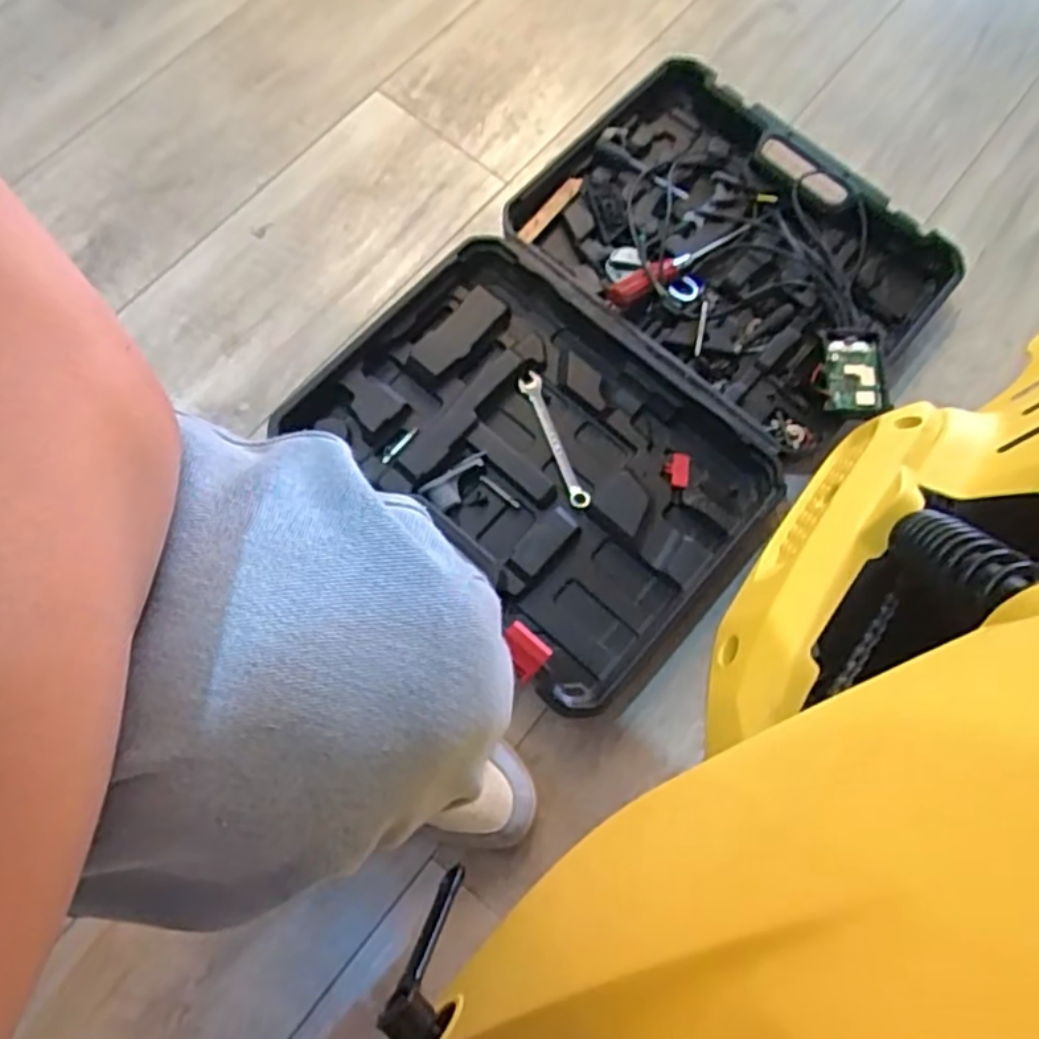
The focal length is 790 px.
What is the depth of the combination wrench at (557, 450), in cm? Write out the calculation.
Opposite edges: (525, 373), (582, 510)
Actual span parallel to the image plane ~ 15.3 cm
Span in pixels = sqrt((582 - 525)**2 + (510 - 373)**2) = 148 px
Depth = focal length * actual span / span in pixels = 790 * 15.3 / 148 = 81.7 cm
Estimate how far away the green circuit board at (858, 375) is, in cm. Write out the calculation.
Opposite edges: (854, 336), (854, 414)
Actual span parallel to the image plane ~ 7.8 cm
Span in pixels = 414 - 336 = 78 px
Depth = focal length * actual span / span in pixels = 790 * 7.8 / 78 = 79.0 cm
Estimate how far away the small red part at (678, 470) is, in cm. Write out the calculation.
Opposite edges: (677, 451), (677, 490)
Actual span parallel to the image plane ~ 3.9 cm
Span in pixels = 490 - 451 = 39 px
Depth = focal length * actual span / span in pixels = 790 * 3.9 / 39 = 79.0 cm
